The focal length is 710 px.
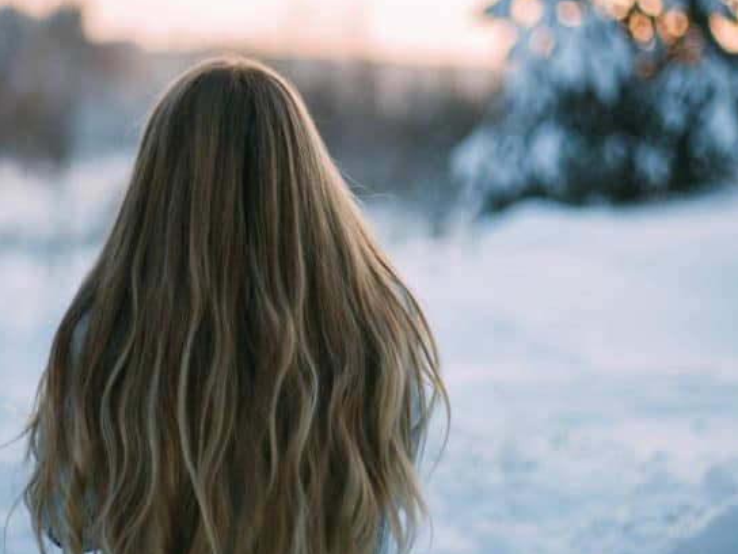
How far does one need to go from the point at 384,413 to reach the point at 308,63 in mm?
33976

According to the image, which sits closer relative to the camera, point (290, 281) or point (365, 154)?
point (290, 281)

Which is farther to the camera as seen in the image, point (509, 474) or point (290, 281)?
point (509, 474)

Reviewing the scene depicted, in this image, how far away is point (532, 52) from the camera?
34.1ft

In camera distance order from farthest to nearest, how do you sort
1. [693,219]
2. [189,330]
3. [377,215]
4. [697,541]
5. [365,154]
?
[365,154] → [377,215] → [693,219] → [697,541] → [189,330]

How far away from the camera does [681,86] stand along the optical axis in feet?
33.2

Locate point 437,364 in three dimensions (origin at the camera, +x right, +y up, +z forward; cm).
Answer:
(16, -21, 176)

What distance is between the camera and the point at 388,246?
10296mm

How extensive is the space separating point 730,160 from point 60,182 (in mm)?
16273

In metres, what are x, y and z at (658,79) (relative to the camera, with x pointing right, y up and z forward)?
(4.03, 2.81, 10.29)

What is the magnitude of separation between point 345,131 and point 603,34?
17938 mm

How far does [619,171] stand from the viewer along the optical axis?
10728 mm

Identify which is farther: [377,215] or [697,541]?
[377,215]

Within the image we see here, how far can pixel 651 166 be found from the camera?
10587mm

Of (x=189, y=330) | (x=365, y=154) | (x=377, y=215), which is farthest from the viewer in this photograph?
(x=365, y=154)

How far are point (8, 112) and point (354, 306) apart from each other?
1184 inches

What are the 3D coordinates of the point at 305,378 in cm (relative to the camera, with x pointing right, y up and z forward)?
(-14, -21, 149)

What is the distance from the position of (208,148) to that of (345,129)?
2643cm

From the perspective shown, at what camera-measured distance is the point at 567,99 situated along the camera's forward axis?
10390 millimetres

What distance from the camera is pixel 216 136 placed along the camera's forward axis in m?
1.45

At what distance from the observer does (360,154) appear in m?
25.3

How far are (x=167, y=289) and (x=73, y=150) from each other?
32632 mm

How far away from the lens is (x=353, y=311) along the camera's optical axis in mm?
1550
